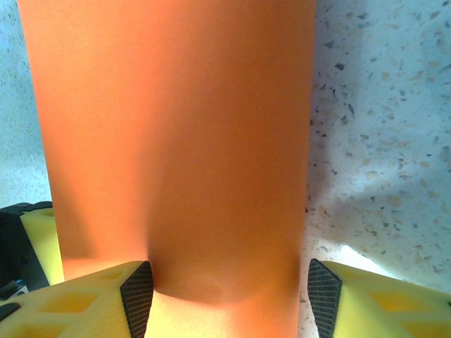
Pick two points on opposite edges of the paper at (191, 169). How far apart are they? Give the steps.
True size ≈ 9.3 cm
Edge pixels: (48, 169), (306, 169)
Size in pixels = 306 − 48 = 258 px
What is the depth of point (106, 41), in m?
0.081
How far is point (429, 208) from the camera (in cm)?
8.1
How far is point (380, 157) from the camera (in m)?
0.085
